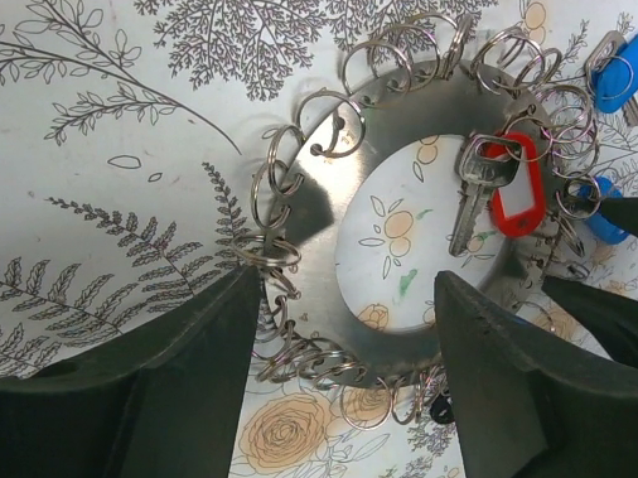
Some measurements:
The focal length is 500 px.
Which way, right or left, should the red-tagged key seen at [517, 203] be shifted to be centred horizontally in the image? Left
With the blue-tagged key seen at [634, 63] as the goal, is the required motion of the red-tagged key seen at [517, 203] to the left or to the right in the image? Right
For reaching the red-tagged key seen at [517, 203], does the blue-tagged key seen at [634, 63] go up or down in the picture? Down
Is 10 centimeters forward too short, in the sense that the gripper's fingertips would stop short of the red-tagged key seen at [517, 203]? Nope
Would advancing the gripper 14 centimeters along its pointing direction carry the fingertips beyond the point level with the blue-tagged key seen at [634, 63]? Yep
